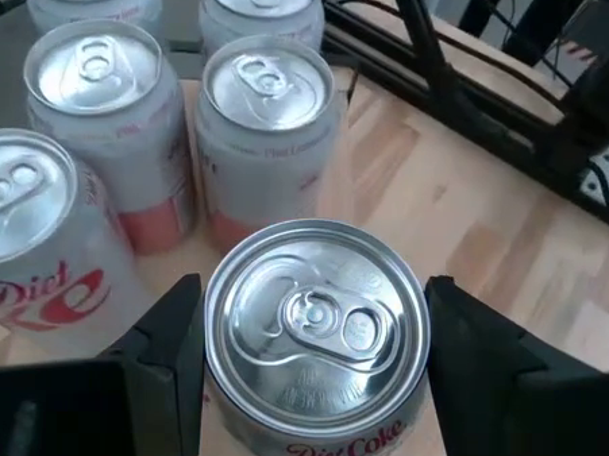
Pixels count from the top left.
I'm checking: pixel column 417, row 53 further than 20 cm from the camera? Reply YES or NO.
YES
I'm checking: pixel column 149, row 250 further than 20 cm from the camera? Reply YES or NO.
YES
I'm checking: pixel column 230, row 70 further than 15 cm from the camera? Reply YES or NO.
YES
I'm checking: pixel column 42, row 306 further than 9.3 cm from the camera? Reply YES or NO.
YES
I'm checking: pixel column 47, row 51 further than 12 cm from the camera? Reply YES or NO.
YES
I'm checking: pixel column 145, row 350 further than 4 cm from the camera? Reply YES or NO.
YES
